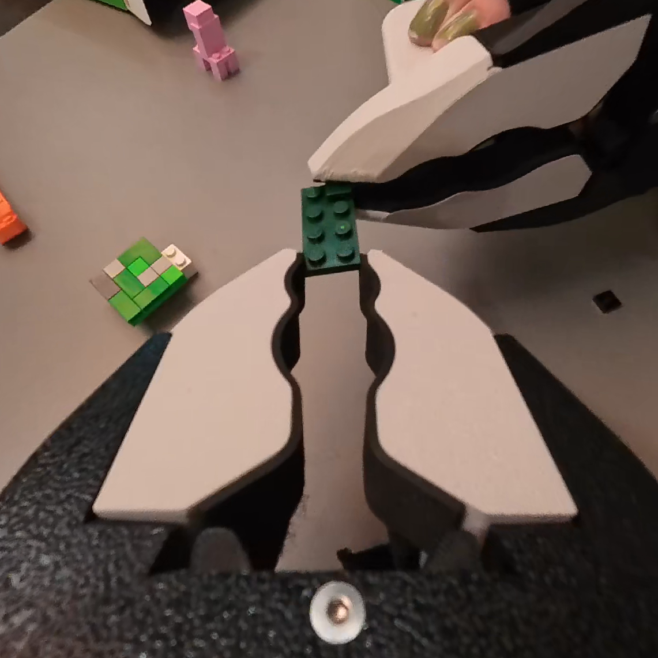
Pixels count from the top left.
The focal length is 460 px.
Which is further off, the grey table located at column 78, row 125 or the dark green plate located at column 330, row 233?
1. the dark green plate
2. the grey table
2.
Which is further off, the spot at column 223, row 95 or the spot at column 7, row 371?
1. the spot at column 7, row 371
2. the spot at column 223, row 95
2.
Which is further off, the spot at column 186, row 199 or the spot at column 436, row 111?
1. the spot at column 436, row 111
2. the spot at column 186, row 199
2.
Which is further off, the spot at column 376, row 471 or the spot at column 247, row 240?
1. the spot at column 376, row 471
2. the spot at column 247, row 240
2.
